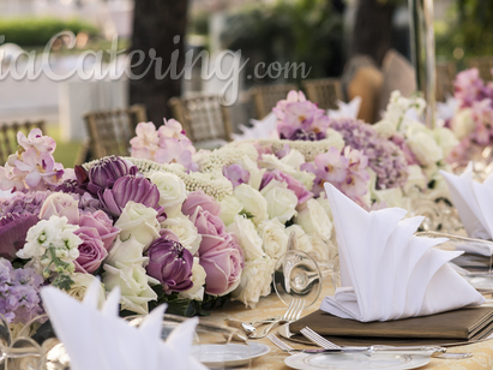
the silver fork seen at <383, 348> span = 20cm
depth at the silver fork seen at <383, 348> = 155cm
